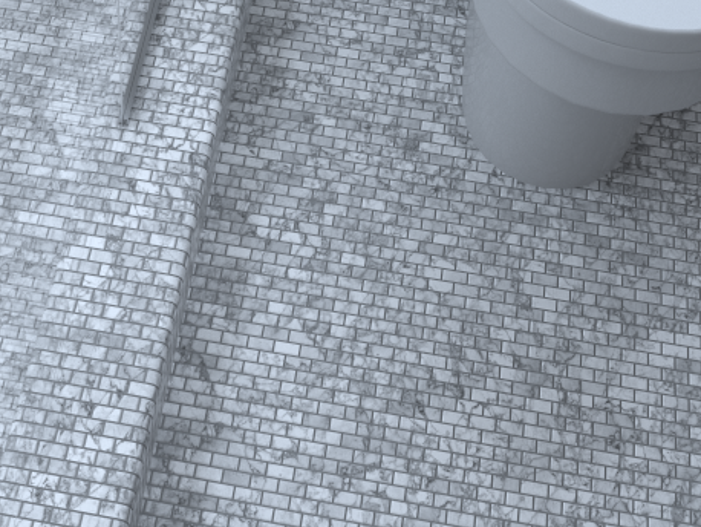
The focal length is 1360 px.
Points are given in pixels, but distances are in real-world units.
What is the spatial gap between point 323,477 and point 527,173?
50 cm

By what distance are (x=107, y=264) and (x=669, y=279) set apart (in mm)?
702

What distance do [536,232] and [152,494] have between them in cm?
60

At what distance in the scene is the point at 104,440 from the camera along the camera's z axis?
142 centimetres

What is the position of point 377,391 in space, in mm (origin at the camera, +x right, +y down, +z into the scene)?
(30, 150, 1614)

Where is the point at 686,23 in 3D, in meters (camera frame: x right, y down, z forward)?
(0.32, -0.23, 1.35)

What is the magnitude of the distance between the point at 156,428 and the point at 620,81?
2.05 feet

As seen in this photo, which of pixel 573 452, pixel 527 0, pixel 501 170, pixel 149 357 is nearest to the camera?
pixel 527 0

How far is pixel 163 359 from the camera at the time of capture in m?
1.49

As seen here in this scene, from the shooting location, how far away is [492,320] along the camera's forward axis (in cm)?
168

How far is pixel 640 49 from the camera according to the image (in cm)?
136

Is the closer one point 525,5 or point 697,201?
point 525,5

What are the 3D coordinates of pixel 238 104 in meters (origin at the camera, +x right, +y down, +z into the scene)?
(-0.15, -0.21, 1.82)

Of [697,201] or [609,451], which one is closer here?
[609,451]

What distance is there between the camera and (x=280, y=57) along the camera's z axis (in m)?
1.87

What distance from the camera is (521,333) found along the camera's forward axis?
168 centimetres

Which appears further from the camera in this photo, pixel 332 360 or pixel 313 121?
pixel 313 121

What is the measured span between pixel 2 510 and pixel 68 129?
0.58 meters

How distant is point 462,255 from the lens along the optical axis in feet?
5.68

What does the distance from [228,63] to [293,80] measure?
0.49ft

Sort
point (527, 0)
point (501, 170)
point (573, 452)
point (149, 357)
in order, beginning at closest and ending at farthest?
point (527, 0) < point (149, 357) < point (573, 452) < point (501, 170)

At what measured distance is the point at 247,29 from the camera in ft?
6.20

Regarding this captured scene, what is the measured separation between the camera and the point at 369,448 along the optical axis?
157 cm
